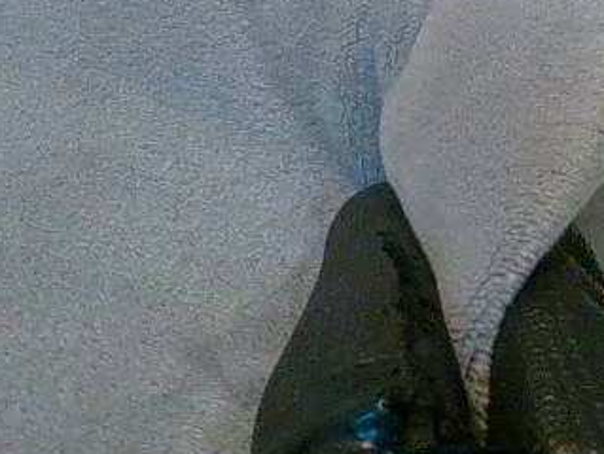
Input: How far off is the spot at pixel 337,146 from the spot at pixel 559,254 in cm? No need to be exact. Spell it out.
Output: Four centimetres.
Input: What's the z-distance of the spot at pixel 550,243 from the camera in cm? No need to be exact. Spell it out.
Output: Seven centimetres.
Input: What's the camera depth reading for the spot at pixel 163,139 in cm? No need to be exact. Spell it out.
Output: Eleven centimetres.
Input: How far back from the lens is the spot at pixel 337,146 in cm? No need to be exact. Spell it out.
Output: Ten centimetres.
